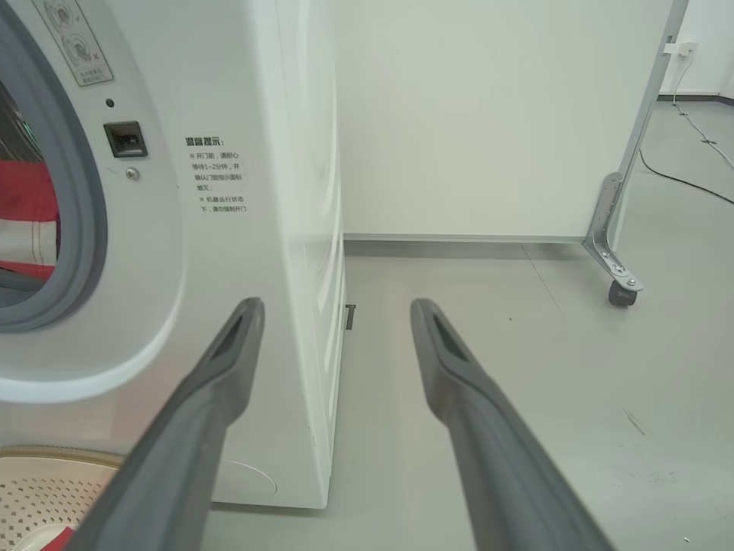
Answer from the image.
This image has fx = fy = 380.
Give me the depth of pixel (2, 193). Answer: 26 cm
quick q: pixel (303, 324) under 12 cm from the cam? Answer: no
Which one is closer to the lens, pixel (52, 347) or pixel (712, 276), in this image? Answer: pixel (52, 347)
Compute the depth of pixel (713, 87) in camera coordinates. Answer: 241 cm
Would you say pixel (546, 198) lies more than 50 cm from where the camera is? Answer: yes
